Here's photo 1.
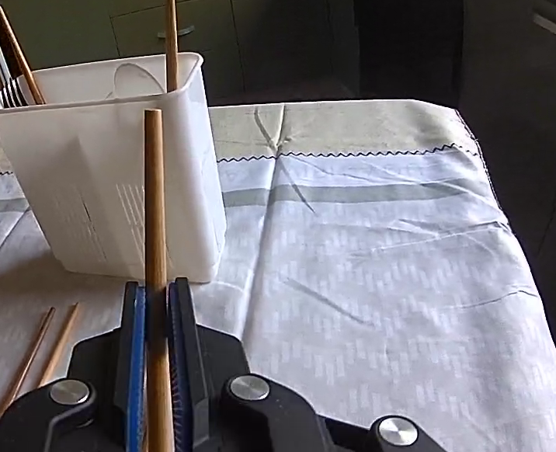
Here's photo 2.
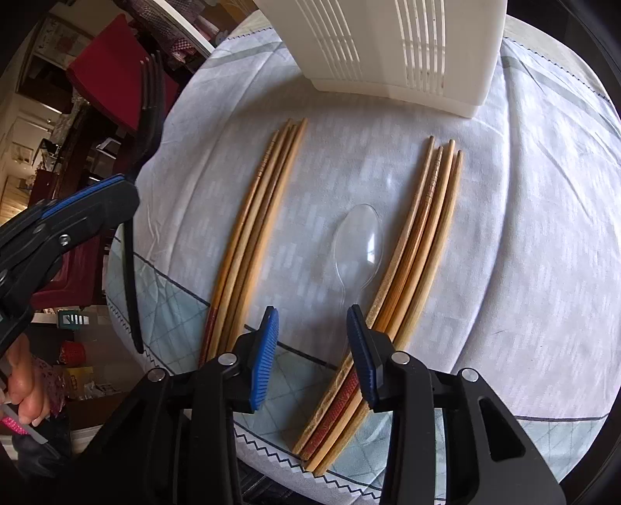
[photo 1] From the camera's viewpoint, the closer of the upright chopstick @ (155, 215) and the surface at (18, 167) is the upright chopstick @ (155, 215).
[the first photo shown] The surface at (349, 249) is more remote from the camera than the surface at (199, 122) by 8.8 cm.
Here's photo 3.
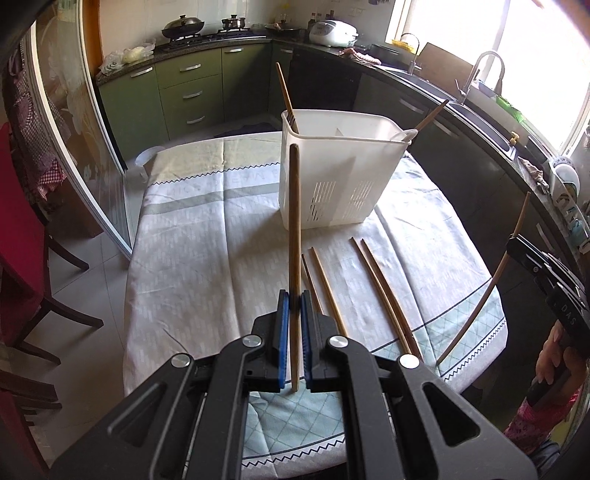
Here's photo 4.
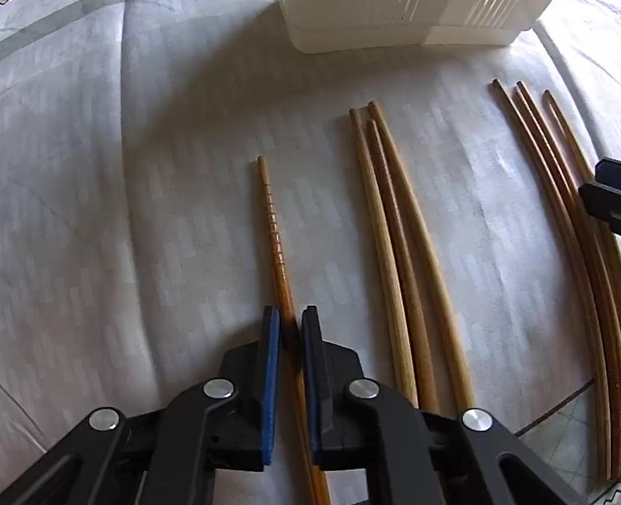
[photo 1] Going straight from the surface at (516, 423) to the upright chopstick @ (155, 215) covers 25.6 cm.
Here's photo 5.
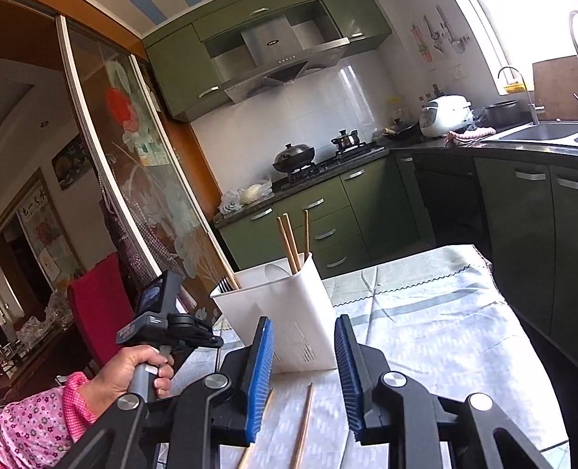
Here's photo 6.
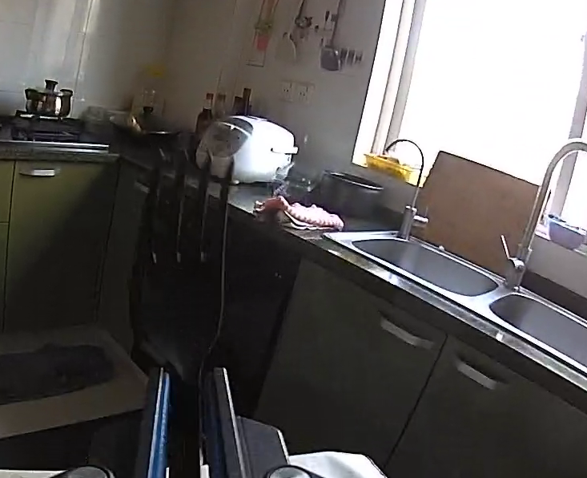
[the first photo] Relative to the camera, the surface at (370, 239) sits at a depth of 38.2 cm.
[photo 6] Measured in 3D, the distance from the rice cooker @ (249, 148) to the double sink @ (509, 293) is 88.8 cm.
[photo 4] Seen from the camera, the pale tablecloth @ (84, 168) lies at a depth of 13.6 cm.
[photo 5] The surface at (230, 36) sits 183.0 cm from the camera.
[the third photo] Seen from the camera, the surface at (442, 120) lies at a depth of 67.9 cm.
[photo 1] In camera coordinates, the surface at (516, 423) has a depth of 25.3 cm.
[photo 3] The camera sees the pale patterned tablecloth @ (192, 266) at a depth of 28.2 cm.
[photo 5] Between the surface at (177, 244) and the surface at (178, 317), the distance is 106.5 cm.
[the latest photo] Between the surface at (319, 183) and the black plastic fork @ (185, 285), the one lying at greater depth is the surface at (319, 183).
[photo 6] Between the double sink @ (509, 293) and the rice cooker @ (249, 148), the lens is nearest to the double sink.
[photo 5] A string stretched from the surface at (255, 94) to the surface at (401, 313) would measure 225.0 cm.
